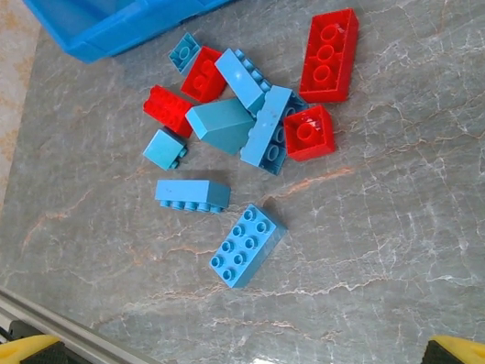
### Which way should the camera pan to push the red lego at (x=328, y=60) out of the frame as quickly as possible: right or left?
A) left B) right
A)

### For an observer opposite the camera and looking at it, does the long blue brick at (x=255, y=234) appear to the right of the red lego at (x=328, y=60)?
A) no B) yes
B)

